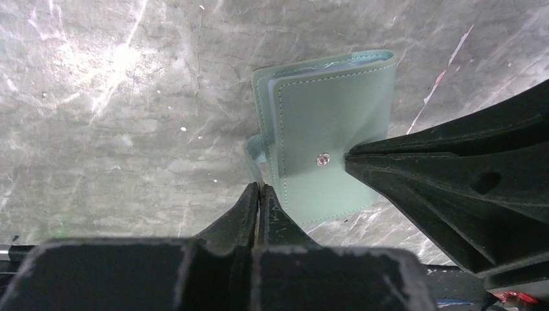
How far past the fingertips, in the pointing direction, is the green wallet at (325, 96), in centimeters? 2.9 centimeters
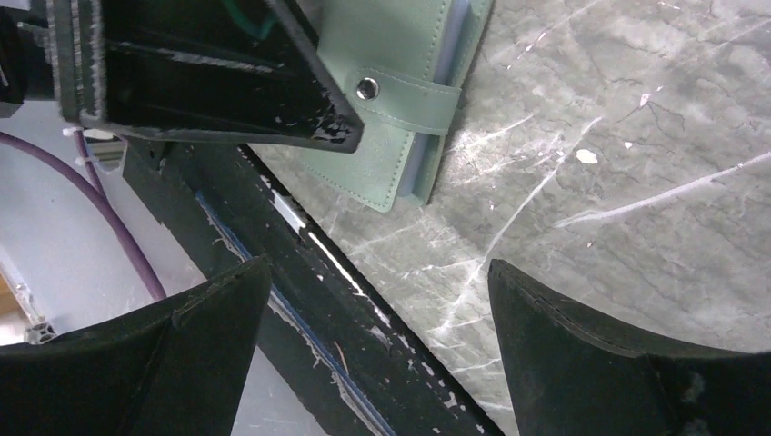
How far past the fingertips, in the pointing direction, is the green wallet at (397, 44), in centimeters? 9.4 centimeters
